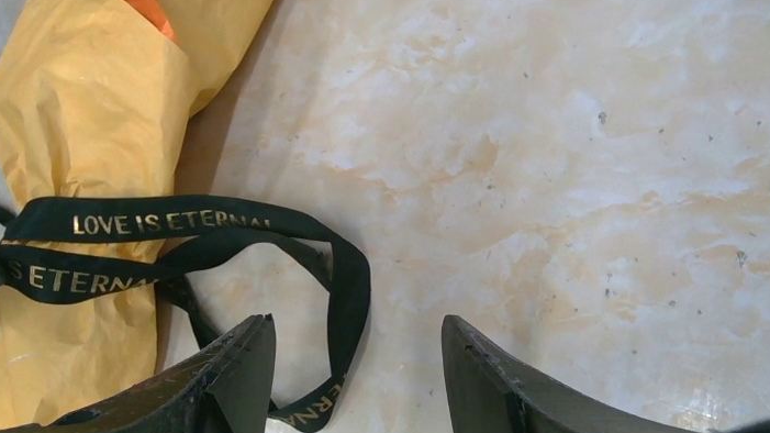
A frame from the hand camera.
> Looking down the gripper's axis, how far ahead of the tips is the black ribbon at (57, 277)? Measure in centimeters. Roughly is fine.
5
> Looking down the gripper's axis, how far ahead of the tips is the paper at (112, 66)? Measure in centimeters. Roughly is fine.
15
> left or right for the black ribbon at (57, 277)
left
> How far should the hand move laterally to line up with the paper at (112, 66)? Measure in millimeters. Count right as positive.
-124
